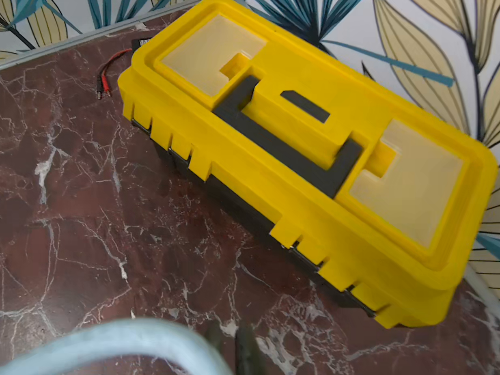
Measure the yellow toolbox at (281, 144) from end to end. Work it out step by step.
Actual span ~ 32.8 cm
Edge pixels: (133, 56), (468, 256)
Apparent span = sqrt((468 - 133)**2 + (256 - 56)**2) = 390 px
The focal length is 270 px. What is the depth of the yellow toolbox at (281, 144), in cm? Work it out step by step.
Distance from the camera = focal length * actual span / apparent span = 270 * 32.8 / 390 = 22.7 cm
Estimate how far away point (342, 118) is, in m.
0.254
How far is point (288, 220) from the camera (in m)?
0.236
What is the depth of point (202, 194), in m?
0.409
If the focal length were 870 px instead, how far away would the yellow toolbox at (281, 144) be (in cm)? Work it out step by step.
Distance from the camera = focal length * actual span / apparent span = 870 * 32.8 / 390 = 73.2 cm
